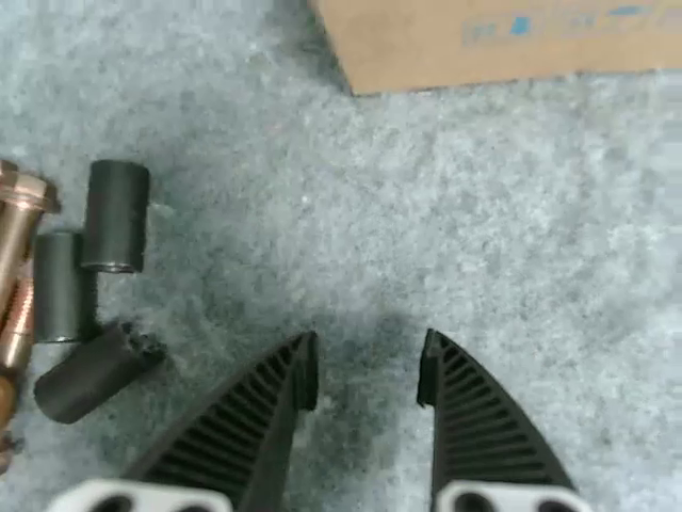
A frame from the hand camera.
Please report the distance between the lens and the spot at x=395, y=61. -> It's 0.126 m away.
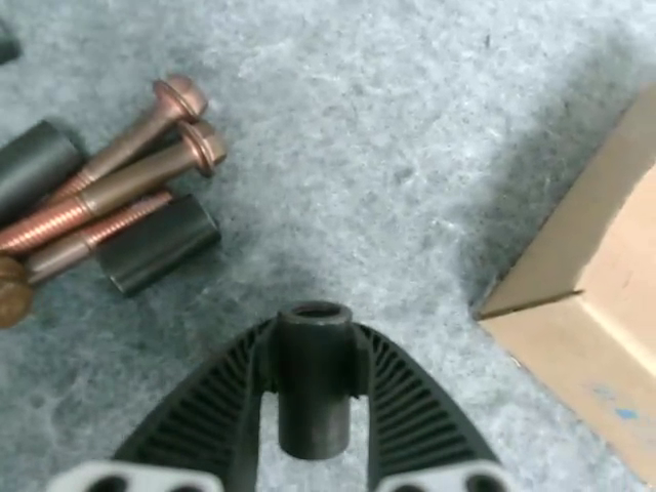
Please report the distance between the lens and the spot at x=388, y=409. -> It's 0.092 m away.
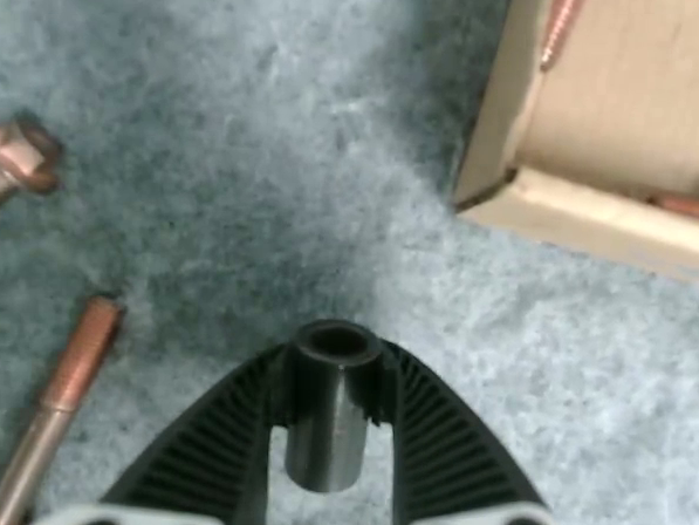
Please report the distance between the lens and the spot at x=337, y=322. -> It's 0.113 m away.
